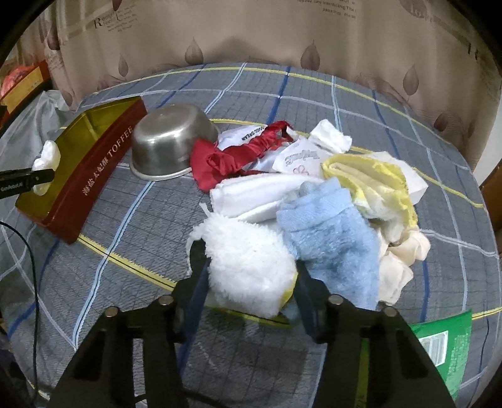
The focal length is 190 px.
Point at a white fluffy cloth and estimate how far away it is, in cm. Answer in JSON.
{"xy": [253, 268], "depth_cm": 9.5}
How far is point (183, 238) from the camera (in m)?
0.158
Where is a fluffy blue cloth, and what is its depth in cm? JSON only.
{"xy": [326, 233], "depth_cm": 9.7}
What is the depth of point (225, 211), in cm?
12.4
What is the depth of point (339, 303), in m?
0.071
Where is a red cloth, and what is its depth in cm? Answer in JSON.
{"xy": [213, 164], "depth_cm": 15.1}
